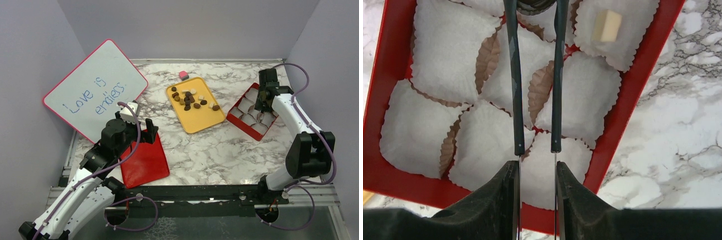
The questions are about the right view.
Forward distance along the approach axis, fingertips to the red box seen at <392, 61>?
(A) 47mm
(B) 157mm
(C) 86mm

(C)

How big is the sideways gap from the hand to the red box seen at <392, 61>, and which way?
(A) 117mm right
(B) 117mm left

(B)

